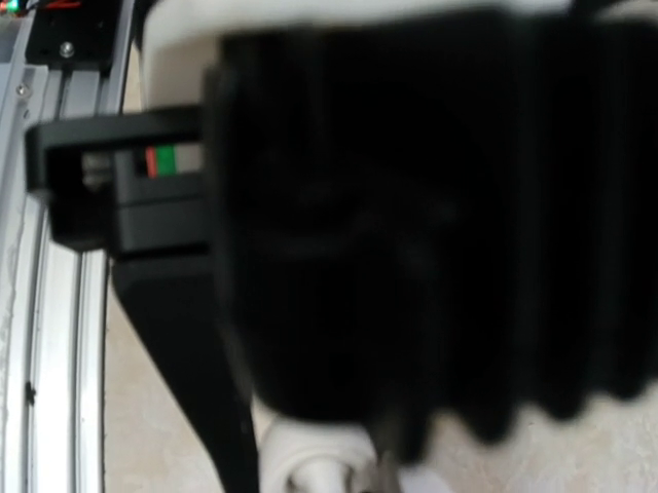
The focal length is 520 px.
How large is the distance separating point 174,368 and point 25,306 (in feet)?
0.884

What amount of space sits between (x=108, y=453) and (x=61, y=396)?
0.045 m

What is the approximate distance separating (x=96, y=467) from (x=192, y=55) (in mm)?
293

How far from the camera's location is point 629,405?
395 mm

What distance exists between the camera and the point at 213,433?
0.099 metres

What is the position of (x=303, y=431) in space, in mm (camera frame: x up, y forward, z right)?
(-35, 96, -4)

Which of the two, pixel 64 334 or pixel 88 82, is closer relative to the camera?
pixel 64 334

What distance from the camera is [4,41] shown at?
37.0cm

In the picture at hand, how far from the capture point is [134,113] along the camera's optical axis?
90mm

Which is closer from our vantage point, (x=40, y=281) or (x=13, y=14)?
(x=40, y=281)

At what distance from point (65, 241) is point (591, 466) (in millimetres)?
411

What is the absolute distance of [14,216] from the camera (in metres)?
0.325

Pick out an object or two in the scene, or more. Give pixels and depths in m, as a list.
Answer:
- case (319, 457): 0.094 m

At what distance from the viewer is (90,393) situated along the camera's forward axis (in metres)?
0.300

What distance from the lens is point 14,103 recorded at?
1.155 ft

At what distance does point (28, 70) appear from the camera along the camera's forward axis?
0.364 metres

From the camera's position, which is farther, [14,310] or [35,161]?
[14,310]

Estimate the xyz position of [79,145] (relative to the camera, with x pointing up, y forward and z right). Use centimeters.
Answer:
(1.8, 8.9, -4.4)
